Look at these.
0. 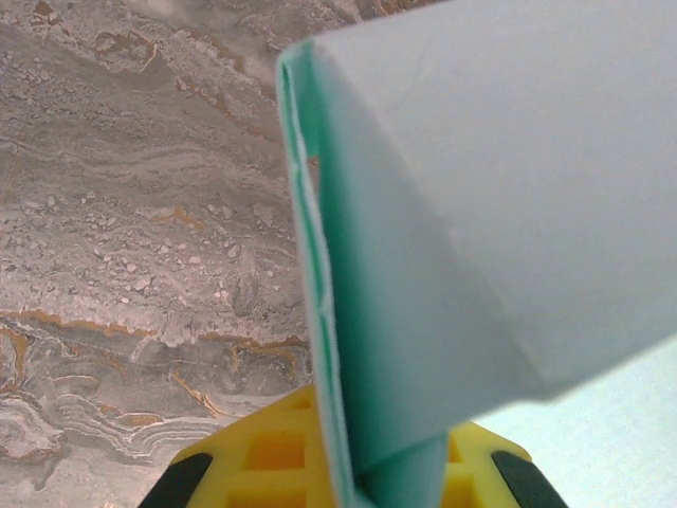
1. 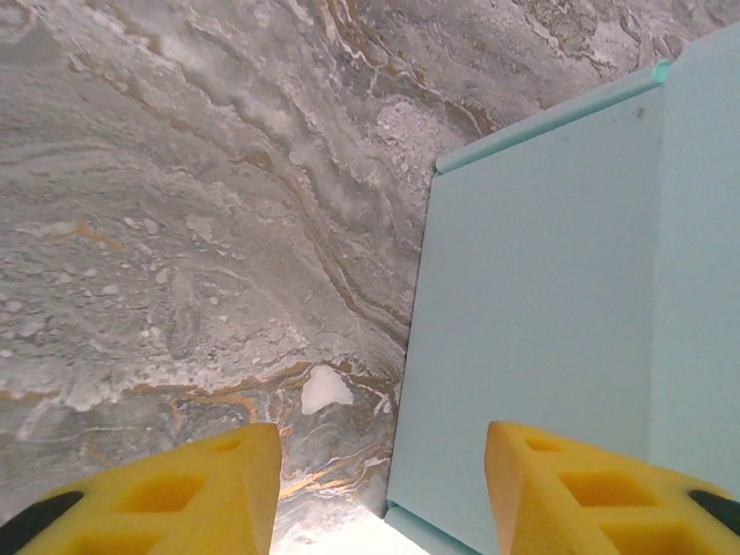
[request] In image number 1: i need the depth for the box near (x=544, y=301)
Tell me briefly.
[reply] Looks like 5.6 inches.
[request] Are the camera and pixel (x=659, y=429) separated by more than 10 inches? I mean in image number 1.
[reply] no
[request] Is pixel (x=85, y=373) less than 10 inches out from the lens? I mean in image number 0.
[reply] yes
